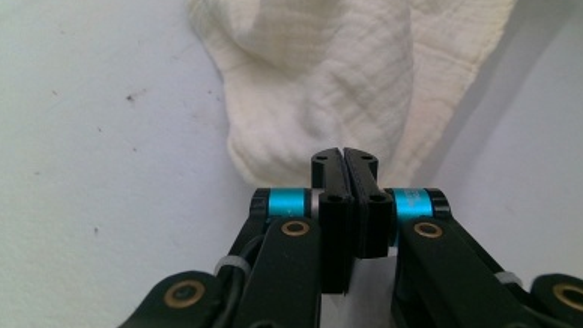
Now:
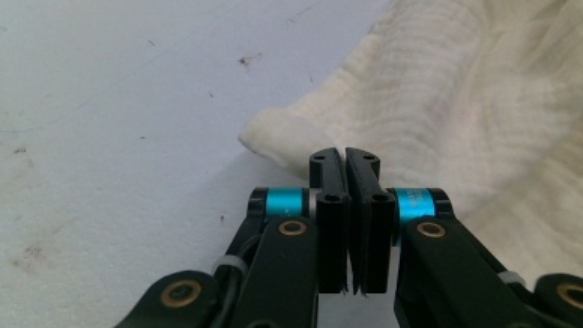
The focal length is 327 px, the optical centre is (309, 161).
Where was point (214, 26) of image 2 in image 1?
[109, 71]
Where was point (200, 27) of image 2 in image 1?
[97, 74]
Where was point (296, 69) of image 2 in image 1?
[173, 99]
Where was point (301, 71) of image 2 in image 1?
[177, 99]
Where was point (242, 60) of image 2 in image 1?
[129, 97]
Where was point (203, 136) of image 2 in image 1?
[88, 165]
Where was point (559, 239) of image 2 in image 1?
hidden
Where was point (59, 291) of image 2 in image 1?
out of view
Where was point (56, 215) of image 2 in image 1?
out of view
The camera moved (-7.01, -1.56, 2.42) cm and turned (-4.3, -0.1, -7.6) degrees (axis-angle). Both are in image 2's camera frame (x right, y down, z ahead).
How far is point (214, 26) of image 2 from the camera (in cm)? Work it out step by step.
In image 1: (109, 71)
Lens distortion: small
Corrected for the turn = (109, 71) rotated by (4.3, 0.1, 7.6) degrees = (120, 18)
Shift in x = 120 - 214 = -94 px
Pixels from centre = 120 - 309 = -189 px
Depth = (focal length × move right - pixels from centre × move ahead) / shift = (327 × (-7.01) - (-189) × 2.42) / (-94) = (-2292.27 - (-457.38)) / (-94) = -1834.89 / (-94) = 19.5 cm
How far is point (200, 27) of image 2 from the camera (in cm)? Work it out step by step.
In image 1: (97, 74)
Lens distortion: small
Corrected for the turn = (97, 74) rotated by (4.3, 0.1, 7.6) degrees = (108, 19)
Shift in x = 108 - 200 = -92 px
Pixels from centre = 108 - 309 = -201 px
Depth = (focal length × move right - pixels from centre × move ahead) / shift = (327 × (-7.01) - (-201) × 2.42) / (-92) = (-2292.27 - (-486.42)) / (-92) = -1805.85 / (-92) = 19.6 cm
